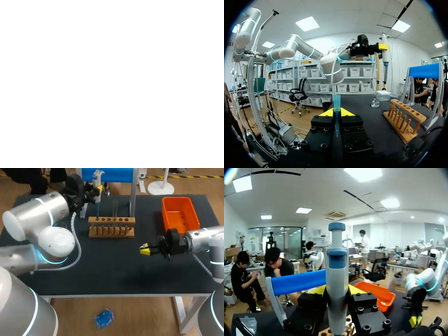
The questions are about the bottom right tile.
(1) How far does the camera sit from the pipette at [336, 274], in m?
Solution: 0.08
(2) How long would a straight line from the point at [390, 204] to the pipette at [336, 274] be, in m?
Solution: 3.40
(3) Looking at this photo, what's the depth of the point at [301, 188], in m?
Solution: 1.69
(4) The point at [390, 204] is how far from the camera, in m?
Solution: 2.26
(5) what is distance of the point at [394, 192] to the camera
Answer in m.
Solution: 1.55
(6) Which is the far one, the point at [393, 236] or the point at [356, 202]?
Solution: point at [393, 236]
